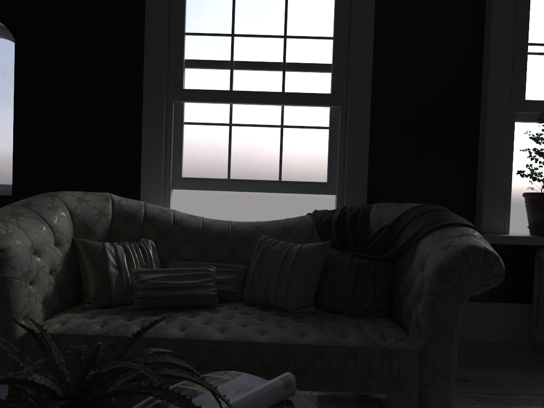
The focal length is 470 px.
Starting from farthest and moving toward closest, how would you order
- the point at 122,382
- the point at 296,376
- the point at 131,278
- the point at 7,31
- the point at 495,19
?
the point at 7,31, the point at 495,19, the point at 131,278, the point at 296,376, the point at 122,382

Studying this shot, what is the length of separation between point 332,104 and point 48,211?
226 cm

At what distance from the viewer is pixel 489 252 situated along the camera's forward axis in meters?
2.25

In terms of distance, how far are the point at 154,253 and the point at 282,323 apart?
1063 mm

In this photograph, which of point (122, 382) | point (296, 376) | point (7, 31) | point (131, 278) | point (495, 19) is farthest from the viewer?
point (7, 31)

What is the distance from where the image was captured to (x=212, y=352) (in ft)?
7.65

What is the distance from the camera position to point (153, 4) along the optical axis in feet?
12.4

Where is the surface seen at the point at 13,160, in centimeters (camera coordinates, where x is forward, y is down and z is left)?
(399, -45, 219)

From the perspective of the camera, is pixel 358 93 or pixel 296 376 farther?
pixel 358 93

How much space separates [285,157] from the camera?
392cm

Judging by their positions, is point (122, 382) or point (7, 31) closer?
point (122, 382)

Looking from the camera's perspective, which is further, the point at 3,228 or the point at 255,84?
the point at 255,84

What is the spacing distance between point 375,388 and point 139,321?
1269 millimetres

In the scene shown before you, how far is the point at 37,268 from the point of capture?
8.43ft

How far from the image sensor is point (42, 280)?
8.51 ft

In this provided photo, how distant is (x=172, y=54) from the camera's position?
151 inches

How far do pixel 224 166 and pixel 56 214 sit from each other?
1455 millimetres

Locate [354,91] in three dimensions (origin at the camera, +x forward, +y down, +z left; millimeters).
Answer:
(3785, -979, -660)

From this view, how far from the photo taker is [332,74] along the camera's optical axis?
150 inches

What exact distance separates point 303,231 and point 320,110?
3.84 ft

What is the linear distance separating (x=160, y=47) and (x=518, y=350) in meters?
3.74

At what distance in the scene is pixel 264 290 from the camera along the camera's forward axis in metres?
2.93

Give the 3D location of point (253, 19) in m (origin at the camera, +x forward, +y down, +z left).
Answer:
(3.83, -1.58, 0.15)
